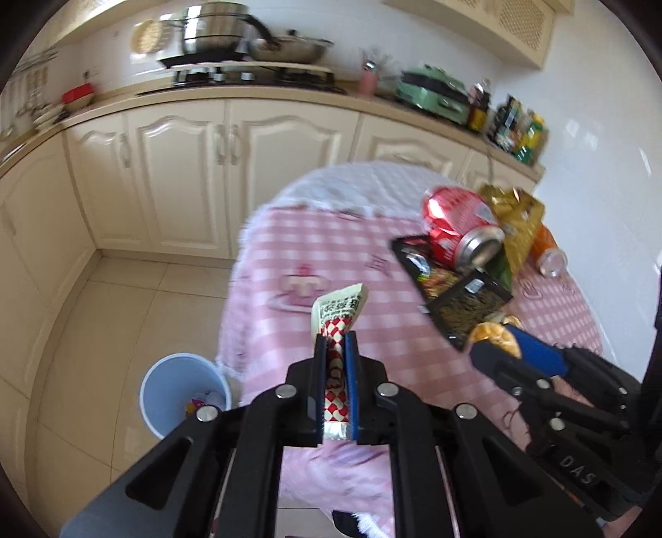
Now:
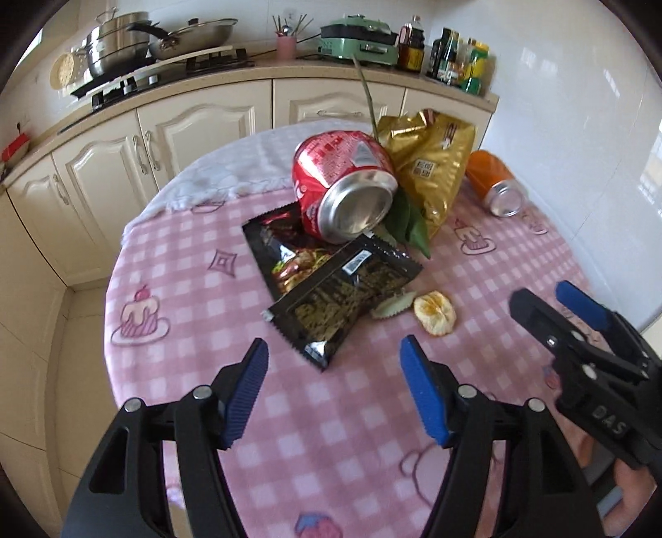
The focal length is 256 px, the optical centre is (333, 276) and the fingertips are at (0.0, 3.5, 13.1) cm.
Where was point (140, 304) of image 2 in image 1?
[303, 279]
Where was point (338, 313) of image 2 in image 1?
[469, 316]
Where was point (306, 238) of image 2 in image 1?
[432, 261]
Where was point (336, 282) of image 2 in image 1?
[463, 296]
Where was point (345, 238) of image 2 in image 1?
[468, 269]
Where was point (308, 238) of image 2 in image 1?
[433, 262]
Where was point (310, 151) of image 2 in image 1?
[443, 199]
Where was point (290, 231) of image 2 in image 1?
[426, 254]
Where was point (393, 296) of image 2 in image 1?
[494, 312]
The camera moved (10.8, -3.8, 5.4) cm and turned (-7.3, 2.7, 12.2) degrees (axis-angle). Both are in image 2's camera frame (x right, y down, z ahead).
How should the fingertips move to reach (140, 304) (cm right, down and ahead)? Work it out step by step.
In image 1: (303, 279)
Lens distortion: too large to triangulate
Depth ≈ 14.9 cm
Right of the camera ≈ -14.4 cm
Down from the camera ≈ 2.1 cm
Offset = (right, down, depth) − fingertips = (-14.4, 2.1, 14.9) − (0.0, 3.5, 13.1) = (-14.4, -1.4, 1.8) cm
Between the fingers? no
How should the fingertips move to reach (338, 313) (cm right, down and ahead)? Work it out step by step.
In image 1: (469, 316)
Lens distortion: too large to triangulate
Depth ≈ 15.4 cm
Right of the camera = (x − centre x) × depth / focal length = (338 − 333) × 15.4 / 256 = 0.3 cm
Down from the camera = (y − centre y) × depth / focal length = (313 − 276) × 15.4 / 256 = 2.2 cm
Offset = (right, down, depth) − fingertips = (0.3, 2.2, 15.4) − (0.0, 3.5, 13.1) = (0.3, -1.3, 2.3) cm
Between the fingers? no
